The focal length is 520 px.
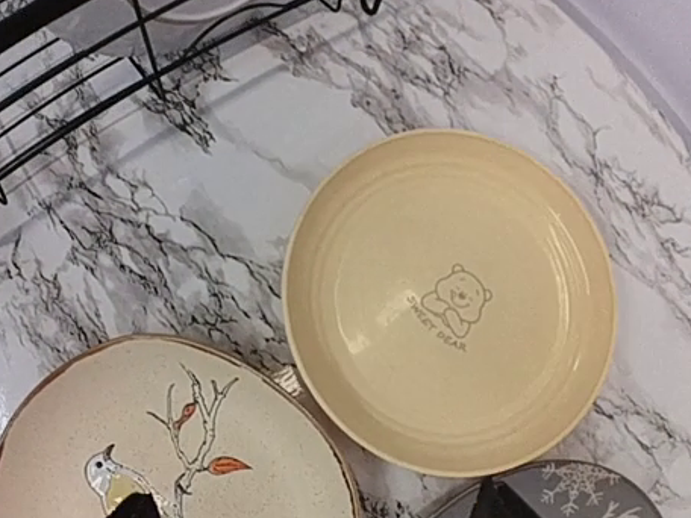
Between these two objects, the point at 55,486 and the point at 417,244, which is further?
the point at 417,244

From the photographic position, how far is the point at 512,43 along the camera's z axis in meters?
0.37

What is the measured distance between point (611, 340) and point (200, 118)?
0.951 feet

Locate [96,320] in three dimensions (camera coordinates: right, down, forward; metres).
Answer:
(-0.143, 0.036, 0.276)

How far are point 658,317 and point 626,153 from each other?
0.411ft

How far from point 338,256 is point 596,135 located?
8.75 inches

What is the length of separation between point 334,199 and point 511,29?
0.22 m

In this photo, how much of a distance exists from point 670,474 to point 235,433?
286 mm

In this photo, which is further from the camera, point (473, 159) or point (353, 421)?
point (473, 159)

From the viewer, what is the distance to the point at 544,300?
0.30 meters

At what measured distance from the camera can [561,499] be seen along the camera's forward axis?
26.4 cm

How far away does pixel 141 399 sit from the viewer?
25.6 cm

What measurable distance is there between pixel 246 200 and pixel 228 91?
8.2 centimetres

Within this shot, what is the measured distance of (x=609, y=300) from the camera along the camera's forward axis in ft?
0.95

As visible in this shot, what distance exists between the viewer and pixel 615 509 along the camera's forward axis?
0.26 meters

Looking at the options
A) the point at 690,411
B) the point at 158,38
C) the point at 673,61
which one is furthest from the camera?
the point at 673,61

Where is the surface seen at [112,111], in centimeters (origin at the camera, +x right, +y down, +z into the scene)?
(-15.5, -10.0, 31.7)

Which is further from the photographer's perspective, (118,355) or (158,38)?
(158,38)

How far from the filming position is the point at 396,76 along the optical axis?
1.144ft

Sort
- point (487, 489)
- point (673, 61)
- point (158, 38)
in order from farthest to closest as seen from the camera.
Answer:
1. point (673, 61)
2. point (158, 38)
3. point (487, 489)

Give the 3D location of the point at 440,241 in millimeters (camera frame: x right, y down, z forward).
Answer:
(57, -10, 310)

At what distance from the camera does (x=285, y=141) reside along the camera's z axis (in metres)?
0.32

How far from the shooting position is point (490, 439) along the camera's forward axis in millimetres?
273
